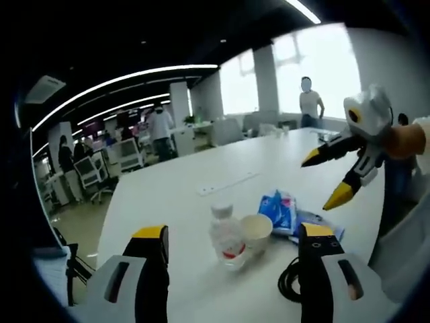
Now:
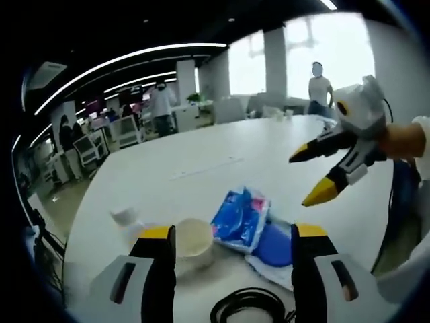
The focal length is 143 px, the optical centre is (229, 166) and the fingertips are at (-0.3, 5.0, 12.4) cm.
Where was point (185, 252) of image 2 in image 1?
[253, 235]
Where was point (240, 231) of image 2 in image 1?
[281, 221]
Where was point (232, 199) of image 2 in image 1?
[266, 201]
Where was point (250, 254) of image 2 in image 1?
[291, 235]
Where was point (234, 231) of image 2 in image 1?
[277, 221]
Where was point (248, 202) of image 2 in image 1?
[280, 201]
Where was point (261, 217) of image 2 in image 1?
[291, 210]
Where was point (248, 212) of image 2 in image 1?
[282, 208]
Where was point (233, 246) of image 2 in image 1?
[279, 232]
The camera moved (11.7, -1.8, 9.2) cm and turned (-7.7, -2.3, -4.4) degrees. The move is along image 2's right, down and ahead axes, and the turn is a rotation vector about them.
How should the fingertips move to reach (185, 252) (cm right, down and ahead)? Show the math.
Same point in image 1: (253, 235)
Lens distortion: too large to triangulate
Depth ≈ 20.3 cm
Right of the camera ≈ -7.5 cm
Down from the camera ≈ 14.5 cm
From the fingertips = (right, down, depth) - fingertips = (-7.5, 14.5, 20.3) - (-0.3, 5.0, 12.4) = (-7.2, 9.5, 7.9) cm
Between the fingers? no
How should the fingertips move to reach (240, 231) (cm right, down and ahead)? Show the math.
Same point in image 1: (281, 221)
Lens distortion: too large to triangulate
Depth ≈ 25.3 cm
Right of the camera ≈ 2.2 cm
Down from the camera ≈ 12.5 cm
From the fingertips = (right, down, depth) - fingertips = (2.2, 12.5, 25.3) - (-0.3, 5.0, 12.4) = (2.5, 7.5, 12.9) cm
Between the fingers? no
